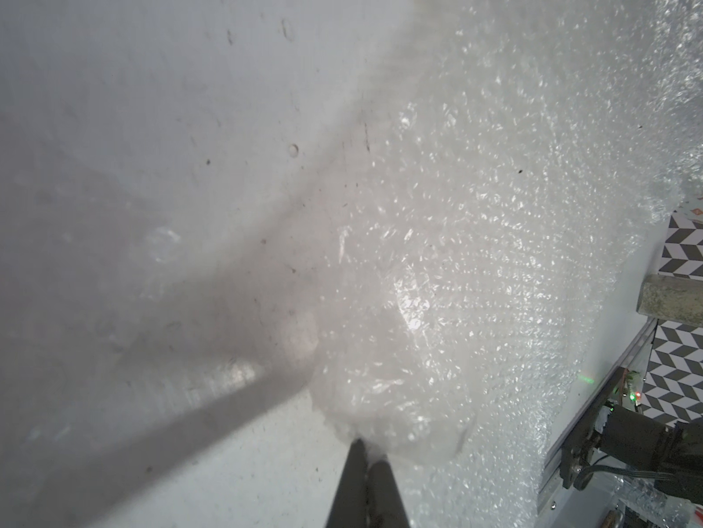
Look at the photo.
depth to point 134,87 = 65 mm
d(point 267,483, point 134,87) = 126 mm
distance camera to point 267,483 = 111 mm
nearer item, point 617,316 vs point 132,28 = Point 132,28
camera depth of point 320,460 = 125 mm
measured distance point 617,316 to point 317,482 = 442 mm
estimated 3D distance, point 320,460 to point 460,144 = 131 mm
